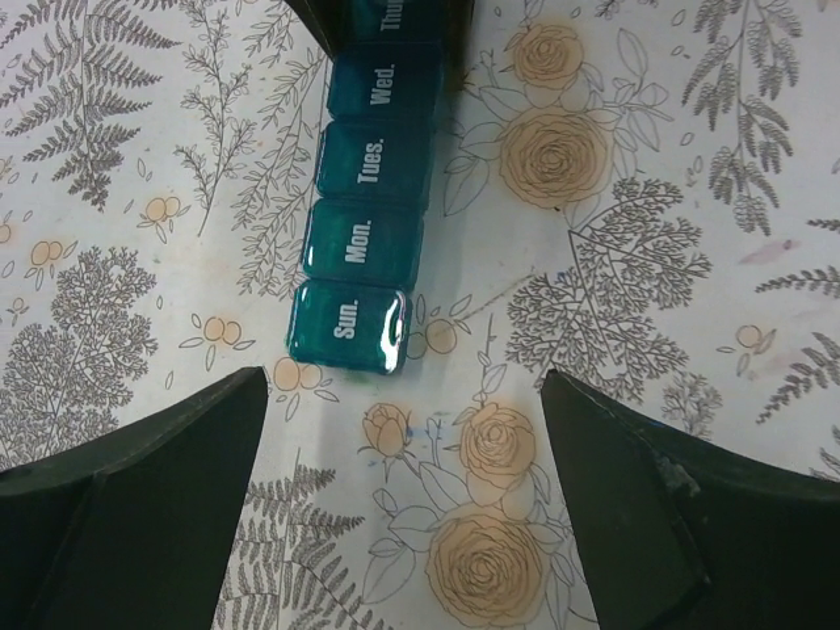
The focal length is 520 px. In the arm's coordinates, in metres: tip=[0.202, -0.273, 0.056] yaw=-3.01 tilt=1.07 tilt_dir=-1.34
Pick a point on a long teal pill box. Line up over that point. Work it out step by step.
Long teal pill box: pixel (345, 324)
Going straight down, the gripper lands at: (425, 389)
Offset right in the image ≈ -0.023 m
Offset up in the image ≈ 0.020 m
Image right, in the arm's axes = (cos(yaw), sin(yaw)) = (cos(-3.01), sin(-3.01)) = (-0.991, -0.131)
Image up, in the arm's axes = (-sin(yaw), cos(yaw)) = (0.131, -0.991)
Move = offset right × image right + offset up × image up = -0.023 × (-0.991, -0.131) + 0.020 × (0.131, -0.991) = (0.025, -0.017) m
Target = tip + move = (0.202, -0.273) + (0.025, -0.017) = (0.227, -0.290) m
Length of the move = √(0.025² + (-0.017)²) = 0.030 m
Lined up before moving (within 0.02 m)? 0.030 ≥ 0.02, so no
